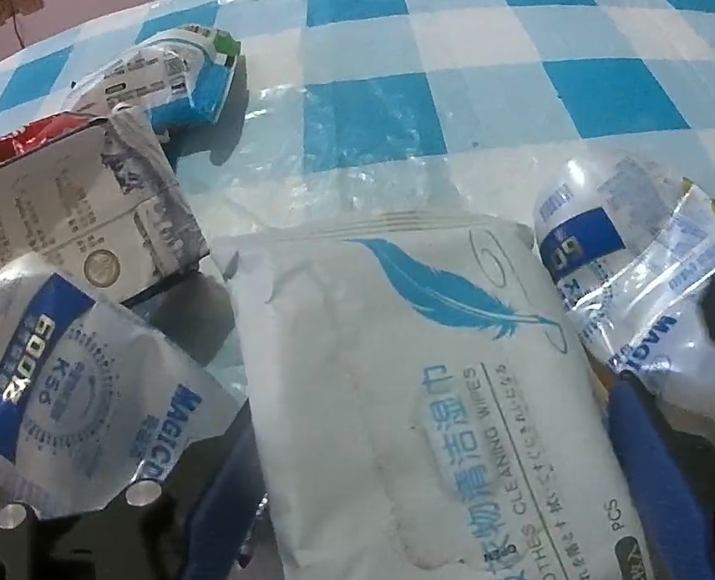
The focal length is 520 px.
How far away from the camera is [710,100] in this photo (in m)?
0.194

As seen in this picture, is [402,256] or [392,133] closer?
[402,256]

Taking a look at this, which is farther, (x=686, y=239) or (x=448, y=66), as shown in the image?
(x=448, y=66)

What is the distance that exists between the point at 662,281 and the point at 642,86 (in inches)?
5.49

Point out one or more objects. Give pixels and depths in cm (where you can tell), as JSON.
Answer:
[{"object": "red wrapper", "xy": [31, 135], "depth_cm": 14.3}, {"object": "checked tablecloth", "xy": [540, 42], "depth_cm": 22.6}, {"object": "round blue-and-white wrapper", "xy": [71, 377], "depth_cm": 10.8}, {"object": "bent carton", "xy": [180, 77], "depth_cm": 19.6}, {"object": "crumpled clear wrapper", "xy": [656, 278]}, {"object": "white wipes pack", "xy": [440, 445], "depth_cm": 9.9}]

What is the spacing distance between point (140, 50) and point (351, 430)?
0.624 ft

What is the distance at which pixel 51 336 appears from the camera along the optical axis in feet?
0.357

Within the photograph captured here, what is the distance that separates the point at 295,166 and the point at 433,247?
9.5 cm

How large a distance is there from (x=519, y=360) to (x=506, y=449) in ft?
0.069

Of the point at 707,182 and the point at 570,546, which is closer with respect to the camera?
the point at 570,546

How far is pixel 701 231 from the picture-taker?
117 millimetres

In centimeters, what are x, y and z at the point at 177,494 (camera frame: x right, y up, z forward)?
(-3.3, -3.6, 8.2)

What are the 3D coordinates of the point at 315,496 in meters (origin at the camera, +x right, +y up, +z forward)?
(-0.009, -0.040, 0.094)

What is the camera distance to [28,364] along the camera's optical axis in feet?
0.344

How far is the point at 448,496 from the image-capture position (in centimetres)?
9.3

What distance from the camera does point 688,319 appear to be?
11.0 cm

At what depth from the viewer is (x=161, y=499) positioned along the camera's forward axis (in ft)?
0.261

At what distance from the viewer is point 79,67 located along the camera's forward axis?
0.272 meters
